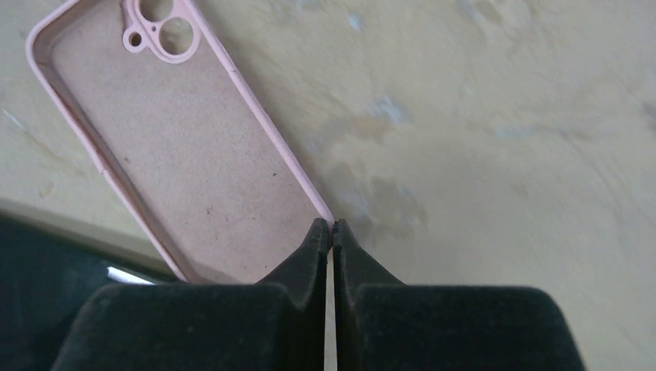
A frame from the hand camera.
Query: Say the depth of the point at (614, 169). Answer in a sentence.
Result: The distance between the lens and the point at (614, 169) is 191 millimetres.
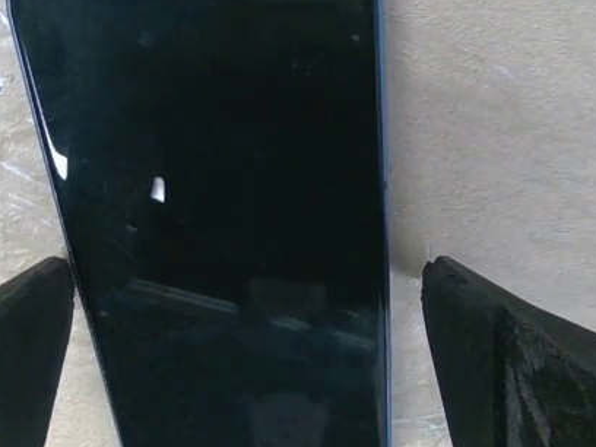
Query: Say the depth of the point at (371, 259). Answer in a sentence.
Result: The distance between the lens and the point at (371, 259) is 147 millimetres.
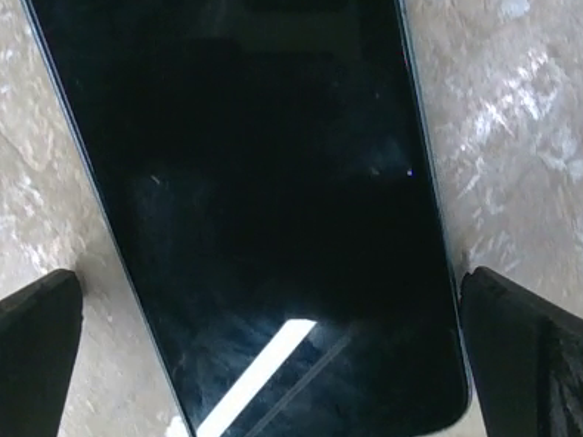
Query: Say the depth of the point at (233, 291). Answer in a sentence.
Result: The distance between the lens and the point at (233, 291) is 149 millimetres.
